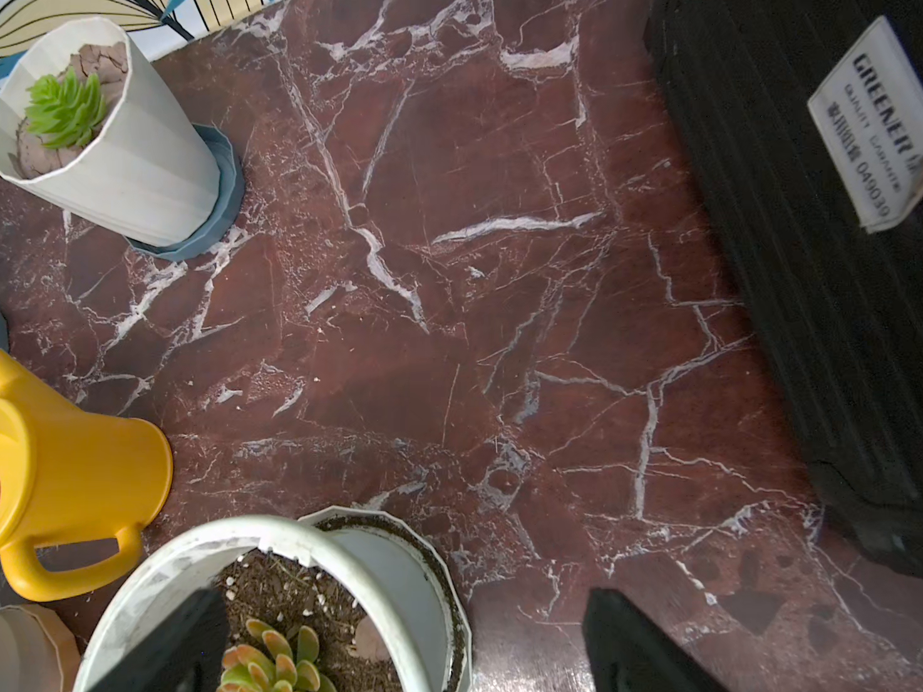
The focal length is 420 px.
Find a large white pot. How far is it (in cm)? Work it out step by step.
Position in the image: (142, 178)
Edge pixels: (74, 213), (149, 63)
Apparent size = √((149 - 74)² + (213 - 63)²) = 168 px
Physical size ≈ 12.1 cm
Depth = focal length × physical size / apparent size = 420 × 12.1 / 168 = 30.2 cm
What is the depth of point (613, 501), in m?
0.279
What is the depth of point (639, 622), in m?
0.079
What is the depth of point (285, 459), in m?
0.343
